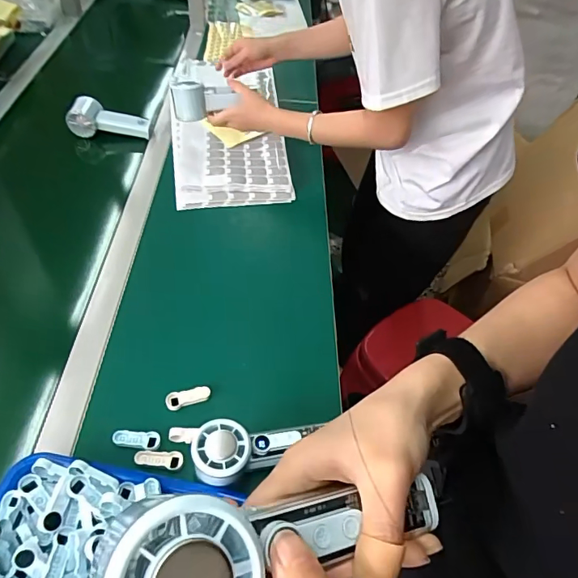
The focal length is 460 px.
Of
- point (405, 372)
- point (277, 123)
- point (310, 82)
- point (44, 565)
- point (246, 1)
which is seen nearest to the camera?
point (405, 372)

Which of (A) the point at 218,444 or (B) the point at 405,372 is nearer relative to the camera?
(B) the point at 405,372

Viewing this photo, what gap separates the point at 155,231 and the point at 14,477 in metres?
0.417

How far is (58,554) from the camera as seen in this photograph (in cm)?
40.6

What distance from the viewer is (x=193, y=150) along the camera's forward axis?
854mm

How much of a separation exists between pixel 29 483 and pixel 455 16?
0.751 meters

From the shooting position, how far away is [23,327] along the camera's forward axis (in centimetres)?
167.5

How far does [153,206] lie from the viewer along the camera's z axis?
756 mm

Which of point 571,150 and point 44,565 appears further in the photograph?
point 571,150

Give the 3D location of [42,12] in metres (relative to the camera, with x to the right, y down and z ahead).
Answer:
(-0.640, -0.718, 1.190)

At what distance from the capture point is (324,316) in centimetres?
86.7

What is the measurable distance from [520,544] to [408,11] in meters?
0.583

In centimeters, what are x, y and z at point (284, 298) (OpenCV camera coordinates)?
(-0.8, 1.7, 84.7)

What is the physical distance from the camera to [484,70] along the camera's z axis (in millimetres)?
701

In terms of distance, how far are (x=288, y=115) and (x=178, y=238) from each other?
280mm

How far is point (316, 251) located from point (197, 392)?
37.7cm

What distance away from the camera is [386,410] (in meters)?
0.233

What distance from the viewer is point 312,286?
2.780 feet

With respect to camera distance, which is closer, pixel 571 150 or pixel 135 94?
pixel 571 150

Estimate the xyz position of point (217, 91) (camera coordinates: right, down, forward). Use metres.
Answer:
(-0.127, -0.349, 0.813)

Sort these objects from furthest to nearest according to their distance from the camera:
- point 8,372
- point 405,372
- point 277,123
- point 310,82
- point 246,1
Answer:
point 8,372
point 246,1
point 310,82
point 277,123
point 405,372

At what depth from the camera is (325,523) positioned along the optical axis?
7.81 inches

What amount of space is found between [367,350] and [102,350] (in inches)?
21.56
